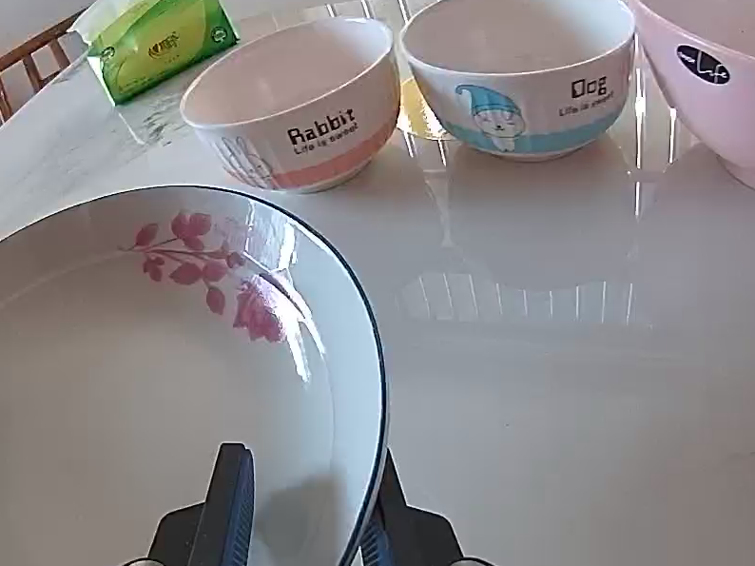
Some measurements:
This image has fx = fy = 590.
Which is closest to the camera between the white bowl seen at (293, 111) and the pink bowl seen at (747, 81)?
pink bowl

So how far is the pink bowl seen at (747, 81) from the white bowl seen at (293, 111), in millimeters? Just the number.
183

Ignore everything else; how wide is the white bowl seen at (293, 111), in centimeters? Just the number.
9.6

